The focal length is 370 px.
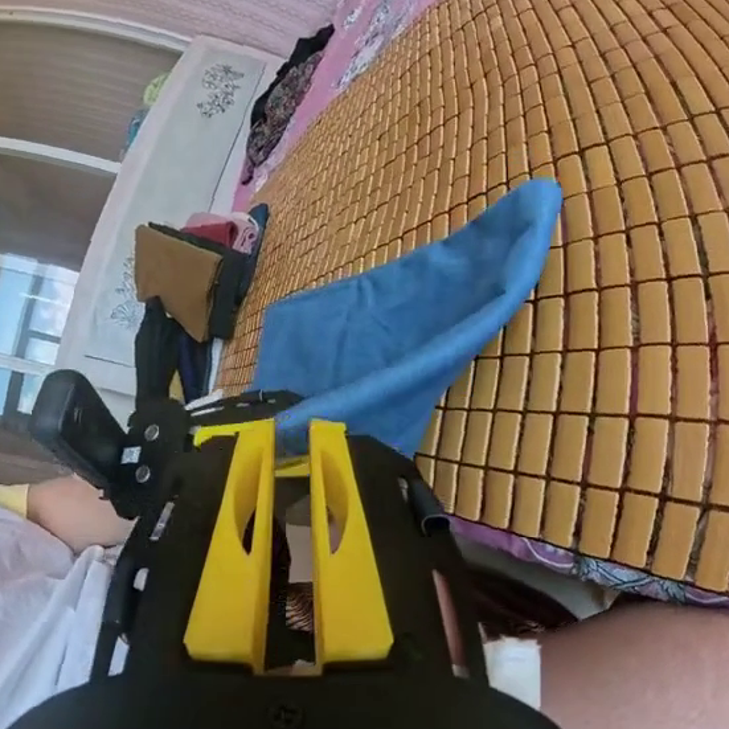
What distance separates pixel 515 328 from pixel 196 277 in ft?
2.88

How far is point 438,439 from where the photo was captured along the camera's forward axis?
320mm

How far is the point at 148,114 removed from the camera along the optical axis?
4.816 feet

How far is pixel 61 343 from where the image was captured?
49.27 inches

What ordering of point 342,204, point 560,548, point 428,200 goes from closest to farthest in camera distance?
point 560,548 < point 428,200 < point 342,204

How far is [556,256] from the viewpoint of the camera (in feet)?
0.90

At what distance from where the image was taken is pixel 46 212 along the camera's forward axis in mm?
1272

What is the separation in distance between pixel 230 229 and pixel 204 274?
6.30 inches

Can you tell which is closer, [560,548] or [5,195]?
[560,548]

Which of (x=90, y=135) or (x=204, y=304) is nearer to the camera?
(x=204, y=304)

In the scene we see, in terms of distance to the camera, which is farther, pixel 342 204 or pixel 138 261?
pixel 138 261

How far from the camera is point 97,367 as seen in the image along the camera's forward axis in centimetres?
132.8

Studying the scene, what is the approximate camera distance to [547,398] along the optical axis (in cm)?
25.2

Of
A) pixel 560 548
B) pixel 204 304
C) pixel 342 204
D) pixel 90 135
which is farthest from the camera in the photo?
pixel 90 135

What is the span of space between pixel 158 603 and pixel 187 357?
1.14 metres

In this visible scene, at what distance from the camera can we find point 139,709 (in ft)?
0.10

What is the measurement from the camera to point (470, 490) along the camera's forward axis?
27.9 cm

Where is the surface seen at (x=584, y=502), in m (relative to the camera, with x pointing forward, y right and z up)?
(0.208, 0.144, -0.080)

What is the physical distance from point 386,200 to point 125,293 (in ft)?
4.53

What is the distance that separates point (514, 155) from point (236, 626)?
415 millimetres

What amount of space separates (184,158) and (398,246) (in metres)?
1.66

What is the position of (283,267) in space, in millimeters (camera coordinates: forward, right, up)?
(800, -173, 217)

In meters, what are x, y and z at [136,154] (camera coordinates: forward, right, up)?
(1.430, -1.029, 1.074)
